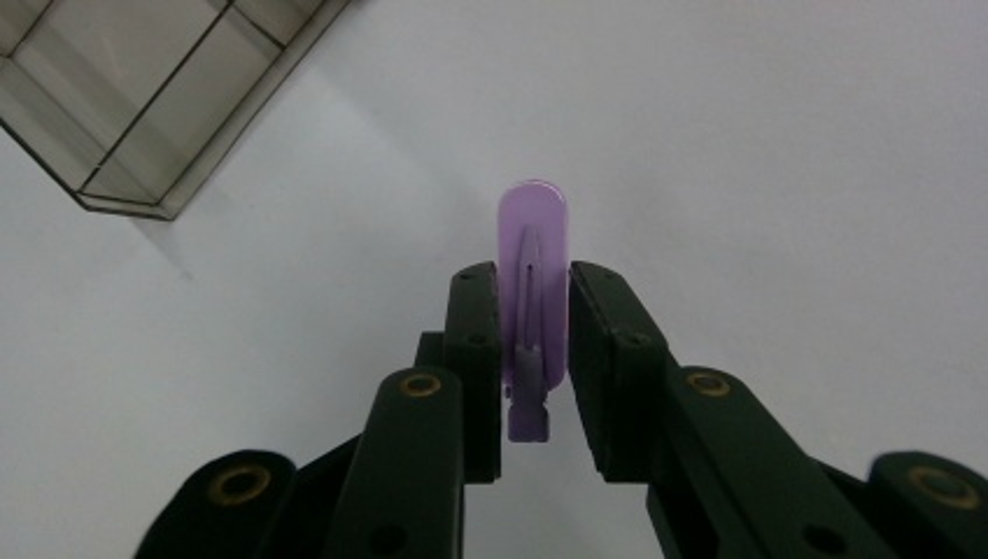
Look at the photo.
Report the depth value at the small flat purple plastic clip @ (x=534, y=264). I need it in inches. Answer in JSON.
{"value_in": 3.4}
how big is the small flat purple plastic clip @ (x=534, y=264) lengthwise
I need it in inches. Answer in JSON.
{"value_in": 1.8}
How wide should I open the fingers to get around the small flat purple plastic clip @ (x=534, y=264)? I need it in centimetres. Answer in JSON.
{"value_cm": 1.2}
